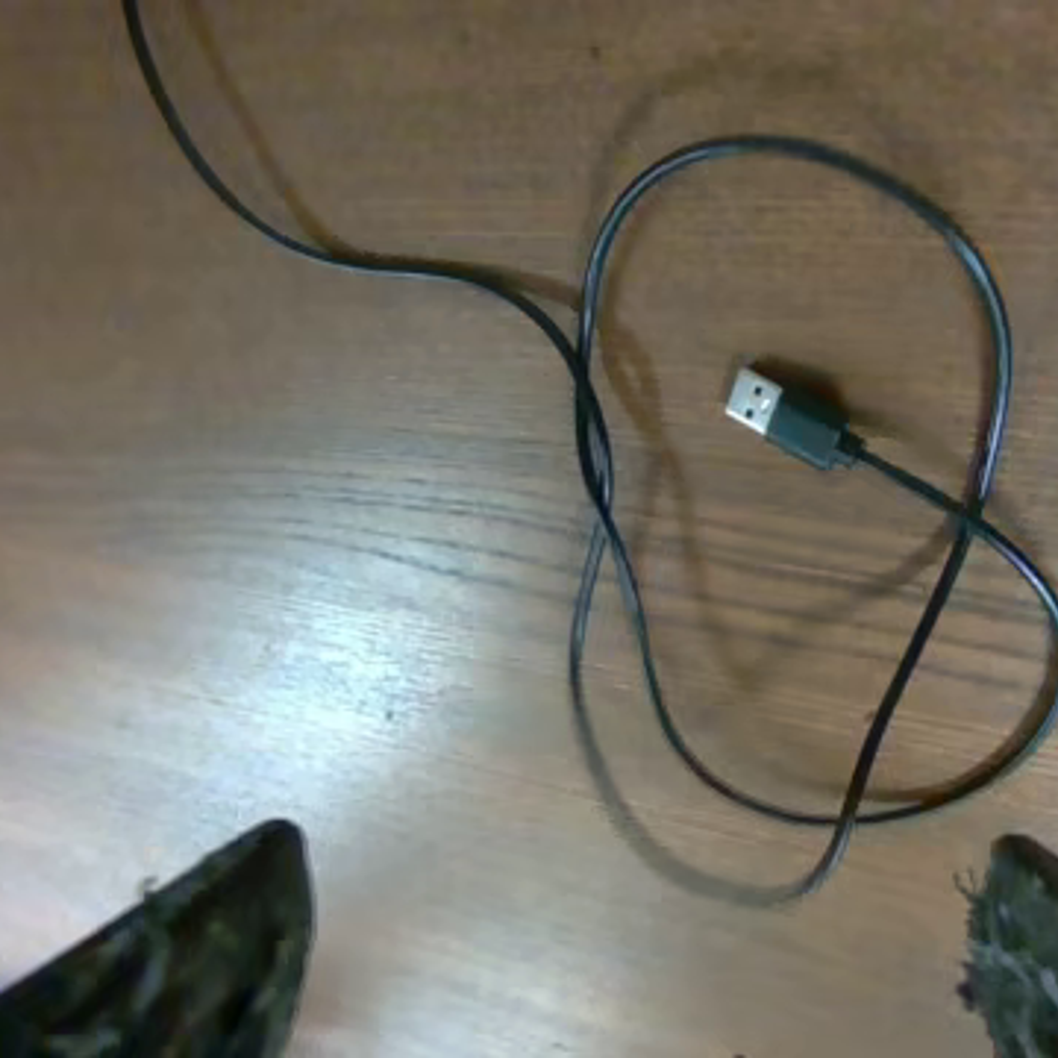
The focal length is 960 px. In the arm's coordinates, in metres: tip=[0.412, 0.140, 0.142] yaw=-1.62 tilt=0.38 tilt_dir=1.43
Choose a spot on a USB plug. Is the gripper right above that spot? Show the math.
USB plug: pixel (783, 412)
Spot straight below the gripper: (888, 452)
Offset right in the picture ~ -0.024 m
Offset up in the picture ~ 0.008 m
Picture right, in the arm's axes = (cos(yaw), sin(yaw)) = (cos(-1.62), sin(-1.62)) = (-0.049, -0.999)
Picture up, in the arm's axes = (-sin(yaw), cos(yaw)) = (0.999, -0.049)
Move = offset right * picture right + offset up * picture up = -0.024 * (-0.049, -0.999) + 0.008 * (0.999, -0.049) = (0.009, 0.024) m
Target = tip + move = (0.412, 0.140) + (0.009, 0.024) = (0.421, 0.164) m
Distance to move = sqrt(0.009**2 + 0.024**2) = 0.026 m
Lined up (within 0.02 m)? 0.026 >= 0.02, so no
